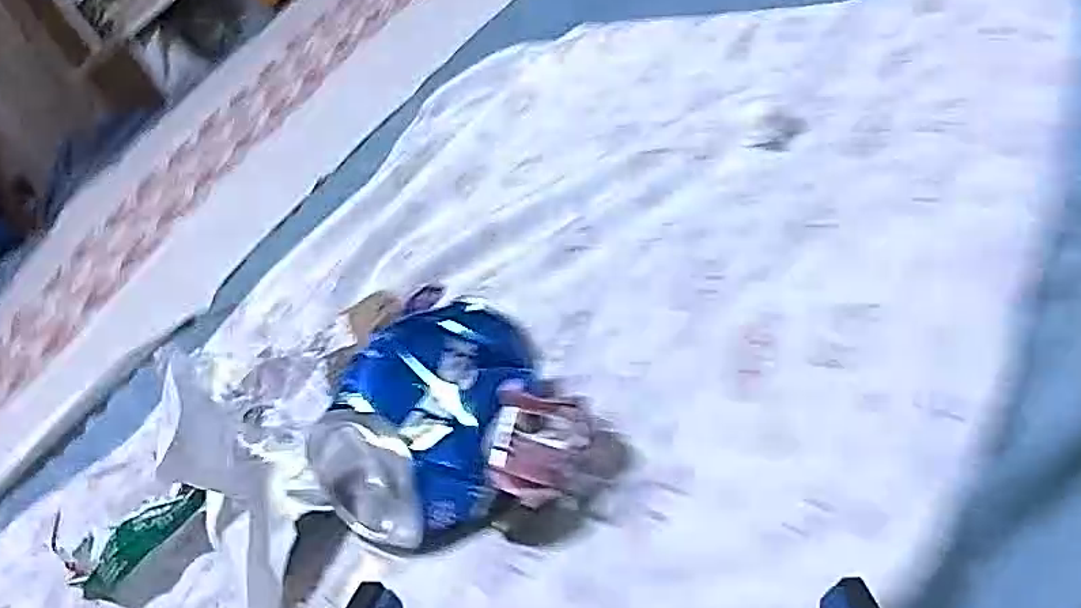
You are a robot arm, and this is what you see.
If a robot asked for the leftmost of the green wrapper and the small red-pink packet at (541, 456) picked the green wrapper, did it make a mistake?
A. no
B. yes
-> A
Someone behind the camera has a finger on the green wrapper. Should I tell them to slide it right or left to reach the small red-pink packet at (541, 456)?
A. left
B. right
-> B
